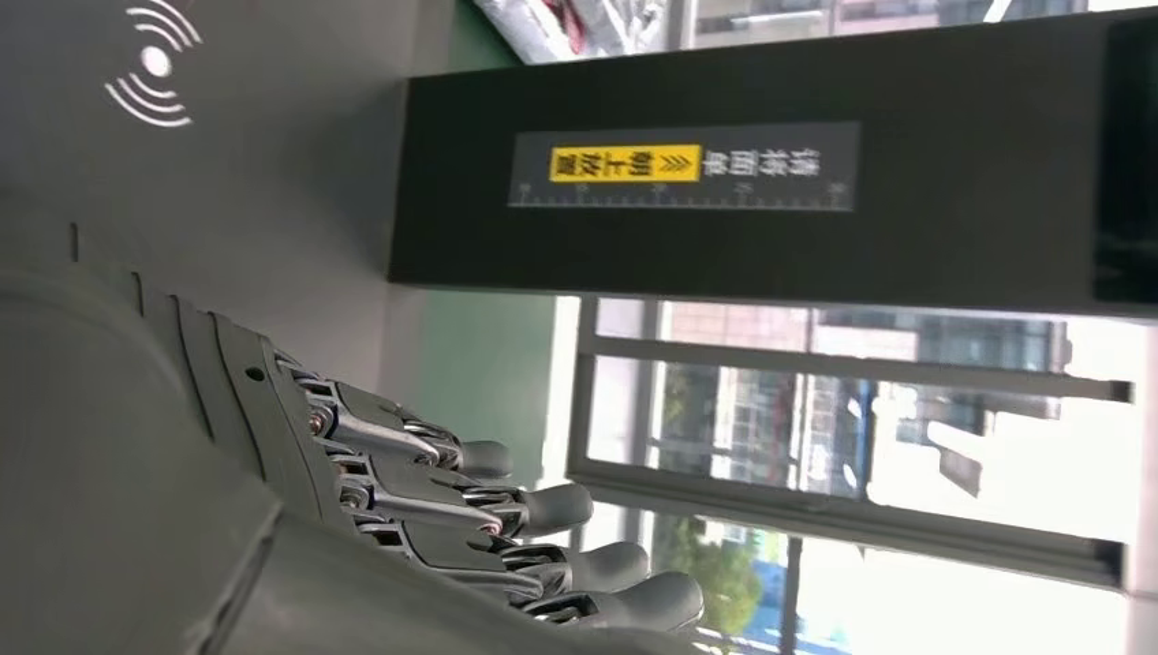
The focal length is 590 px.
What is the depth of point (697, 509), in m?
2.087
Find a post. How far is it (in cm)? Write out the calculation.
Position in the image: (764, 178)
Endpoints: (772, 44), (772, 300)
Size in pixels = 300 − 44 = 256 px
Physical size ≈ 14.5 cm
Depth = focal length × physical size ÷ size in pixels = 590 × 14.5 ÷ 256 = 33.4 cm
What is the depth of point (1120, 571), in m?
1.564
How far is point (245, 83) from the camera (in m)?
0.303
